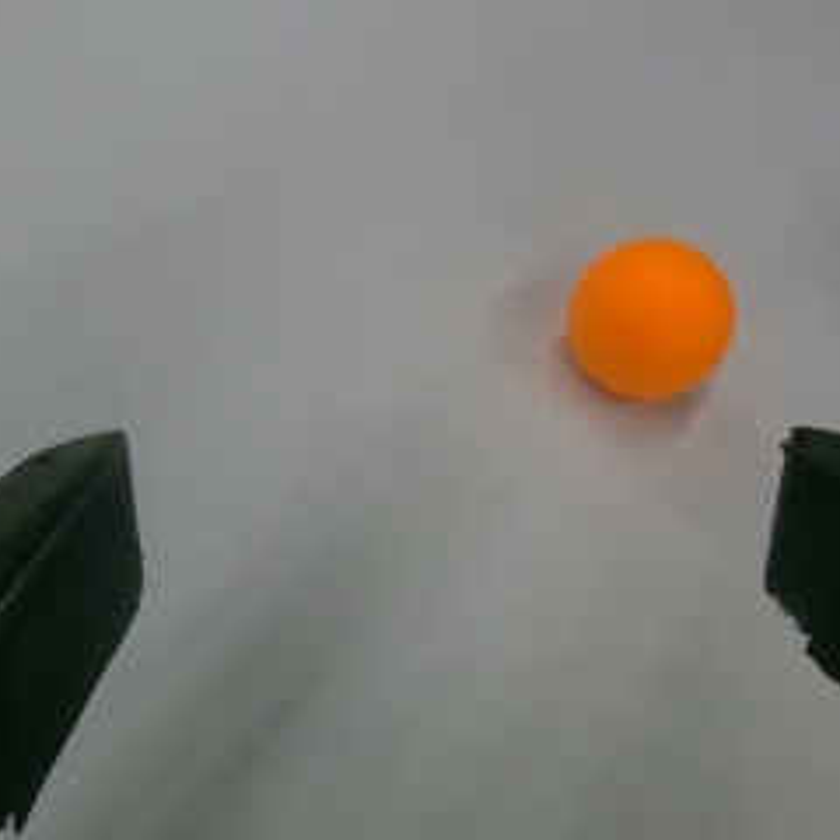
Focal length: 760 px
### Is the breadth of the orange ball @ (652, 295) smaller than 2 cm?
No

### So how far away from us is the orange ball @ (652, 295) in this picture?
Maybe 17.6 cm.

